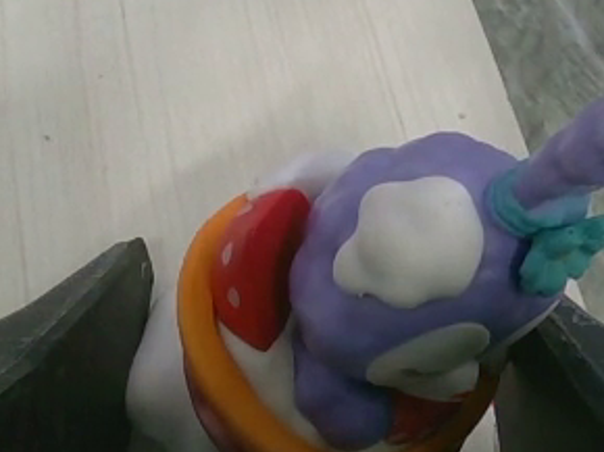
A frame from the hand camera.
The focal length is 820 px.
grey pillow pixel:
not in this picture
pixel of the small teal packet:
not in the image
purple bunny-eared toy position in the image:
(x=411, y=273)
lens-to-spot at pixel (x=548, y=255) distance:
3.5 inches
